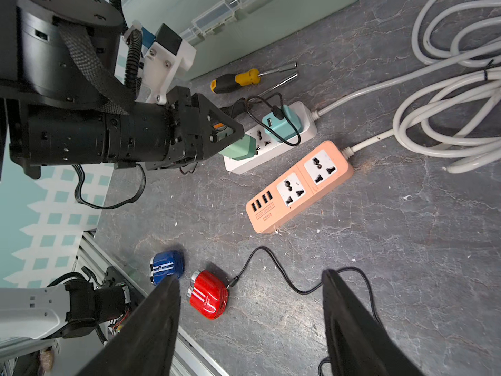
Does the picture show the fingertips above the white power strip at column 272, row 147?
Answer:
no
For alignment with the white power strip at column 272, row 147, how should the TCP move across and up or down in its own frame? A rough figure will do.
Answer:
right: 4 cm / down: 5 cm
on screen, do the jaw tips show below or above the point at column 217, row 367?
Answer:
above
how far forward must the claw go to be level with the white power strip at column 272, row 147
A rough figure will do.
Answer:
27 cm
